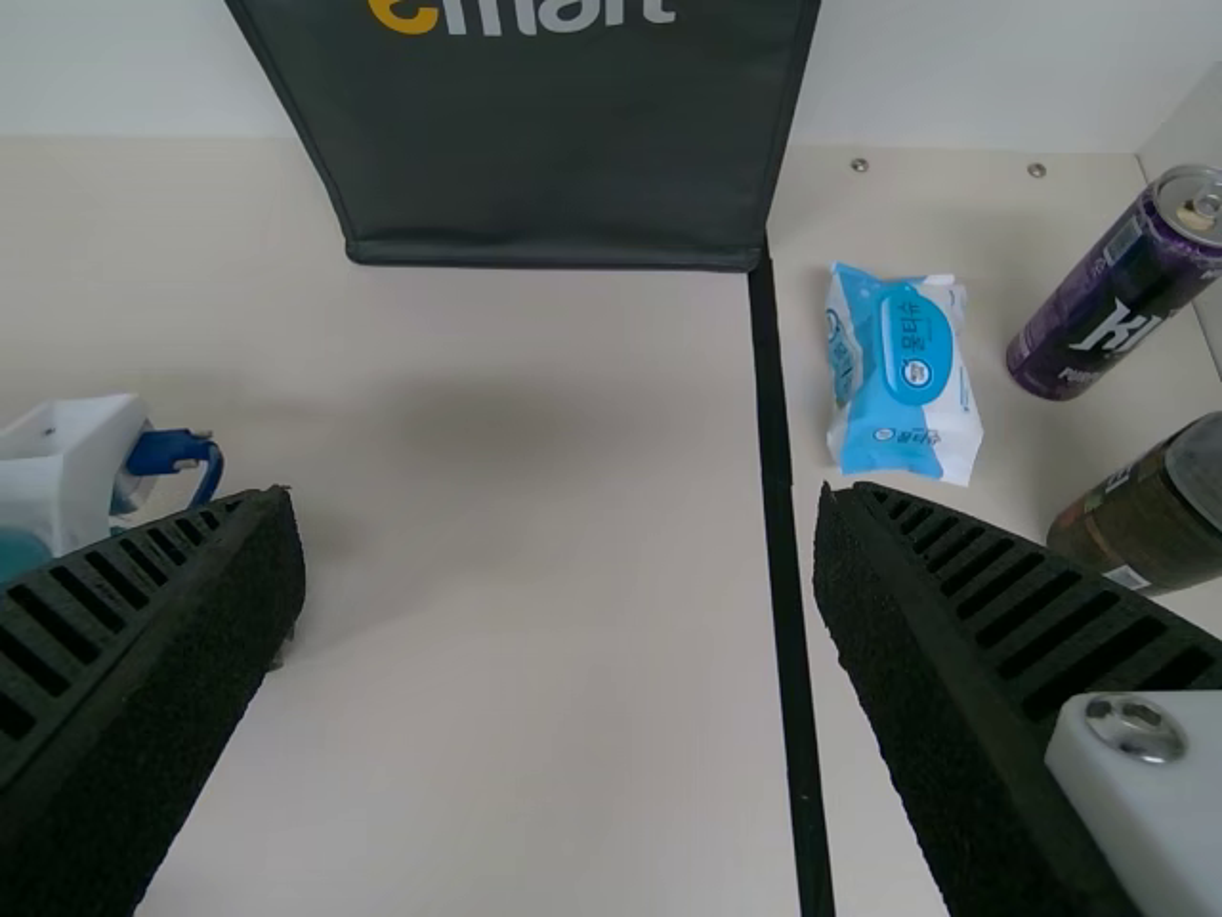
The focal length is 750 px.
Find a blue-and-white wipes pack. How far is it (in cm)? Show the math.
Pixel: (905, 415)
Edges: (905, 279), (905, 469)
Size in the image = 469 − 279 = 190 px
Physical size ≈ 12.2 cm
Distance from the camera = focal length × physical size ÷ size in the image = 750 × 12.2 ÷ 190 = 48.2 cm
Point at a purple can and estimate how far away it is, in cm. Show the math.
Pixel: (1156, 258)
Edges: (1091, 250), (1165, 319)
Size in the image = √((1165 − 1091)² + (319 − 250)²) = 101 px
Physical size ≈ 5.5 cm
Distance from the camera = focal length × physical size ÷ size in the image = 750 × 5.5 ÷ 101 = 40.8 cm
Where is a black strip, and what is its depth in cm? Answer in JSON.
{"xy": [766, 335], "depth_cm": 52.2}
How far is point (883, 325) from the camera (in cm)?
45.4
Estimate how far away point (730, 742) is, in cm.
40.8
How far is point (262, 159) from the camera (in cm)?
58.6
